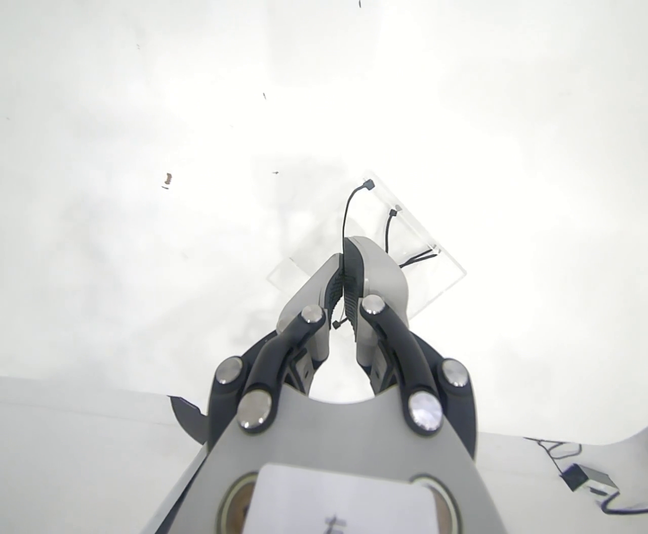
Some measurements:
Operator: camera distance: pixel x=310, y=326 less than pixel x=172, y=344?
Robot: yes
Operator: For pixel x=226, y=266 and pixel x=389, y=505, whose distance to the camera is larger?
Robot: pixel x=226, y=266
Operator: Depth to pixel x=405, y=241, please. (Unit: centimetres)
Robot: around 18.3 centimeters
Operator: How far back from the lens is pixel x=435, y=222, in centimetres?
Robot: around 17.8 centimeters
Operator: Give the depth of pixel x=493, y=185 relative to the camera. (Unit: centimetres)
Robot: around 17.0 centimeters
